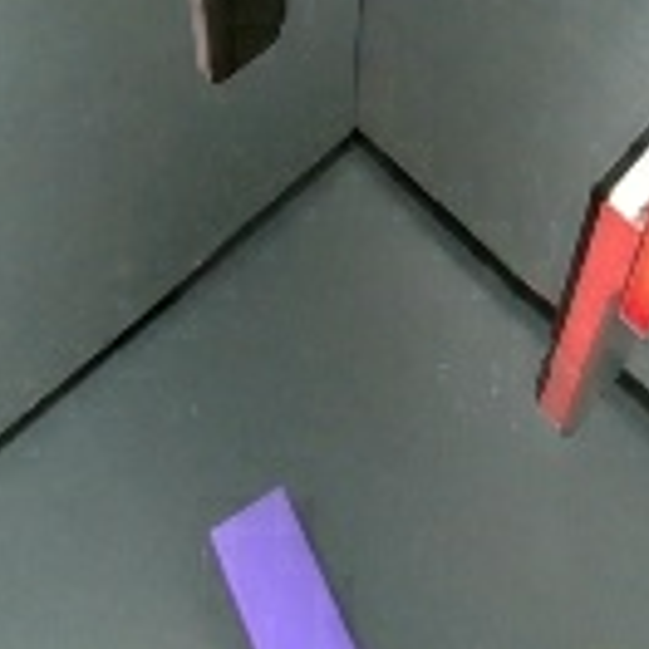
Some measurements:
[INFO] farther target (pixel (x=508, y=125), pixel (x=641, y=317)): pixel (x=508, y=125)
[INFO] pixel (x=508, y=125) distance from pixel (x=199, y=489) (metres): 0.194
[INFO] pixel (x=105, y=582) vs pixel (x=258, y=366) farther: pixel (x=258, y=366)
[INFO] closest to lens, pixel (x=199, y=489) or pixel (x=228, y=164): pixel (x=199, y=489)
